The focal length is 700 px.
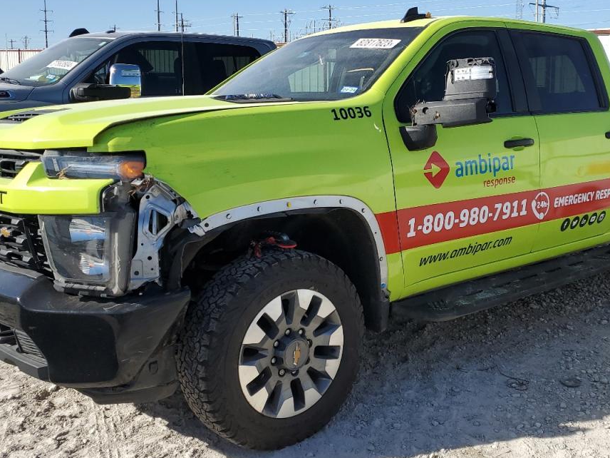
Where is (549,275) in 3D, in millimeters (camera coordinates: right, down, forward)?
(1524, 292, 4248)

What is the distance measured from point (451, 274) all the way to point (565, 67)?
173 cm

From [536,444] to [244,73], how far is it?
2.77m

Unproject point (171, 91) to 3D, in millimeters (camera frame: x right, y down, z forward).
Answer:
(-1290, -1335, 6842)

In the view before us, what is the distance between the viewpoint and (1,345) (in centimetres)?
301

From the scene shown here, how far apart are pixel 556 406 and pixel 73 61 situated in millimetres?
5094

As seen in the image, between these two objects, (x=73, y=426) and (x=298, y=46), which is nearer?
(x=73, y=426)

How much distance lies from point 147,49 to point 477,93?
436 centimetres

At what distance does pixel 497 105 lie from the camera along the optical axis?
12.7 feet

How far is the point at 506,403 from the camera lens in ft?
11.5

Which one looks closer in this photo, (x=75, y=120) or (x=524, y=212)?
(x=75, y=120)

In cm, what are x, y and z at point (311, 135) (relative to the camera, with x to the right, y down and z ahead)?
(3, -42, 310)

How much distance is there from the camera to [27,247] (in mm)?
2935

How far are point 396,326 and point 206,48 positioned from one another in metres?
3.76

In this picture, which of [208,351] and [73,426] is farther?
[73,426]

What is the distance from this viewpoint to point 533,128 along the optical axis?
13.0ft

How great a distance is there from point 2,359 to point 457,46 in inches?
107

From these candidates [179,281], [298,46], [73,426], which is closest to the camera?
[179,281]

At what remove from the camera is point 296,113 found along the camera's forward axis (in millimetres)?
3106

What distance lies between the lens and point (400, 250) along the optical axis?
3420 mm

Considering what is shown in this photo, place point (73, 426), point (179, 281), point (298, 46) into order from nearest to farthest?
point (179, 281)
point (73, 426)
point (298, 46)

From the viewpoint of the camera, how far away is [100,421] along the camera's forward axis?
3486 mm

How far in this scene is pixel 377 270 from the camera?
3.37 meters
